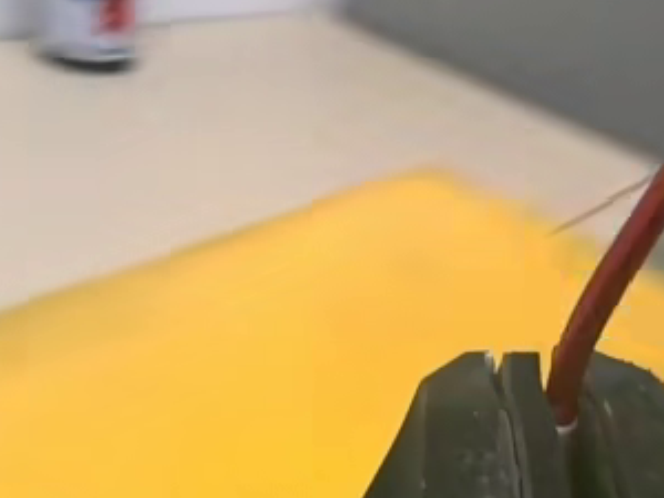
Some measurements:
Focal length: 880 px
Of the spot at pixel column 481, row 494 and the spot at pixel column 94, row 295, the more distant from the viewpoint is the spot at pixel column 94, row 295.
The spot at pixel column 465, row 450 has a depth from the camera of 0.069 meters.
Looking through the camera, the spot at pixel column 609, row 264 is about 0.082 meters away.
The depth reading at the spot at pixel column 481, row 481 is 0.066 meters.
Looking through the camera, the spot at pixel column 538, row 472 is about 0.067 meters away.
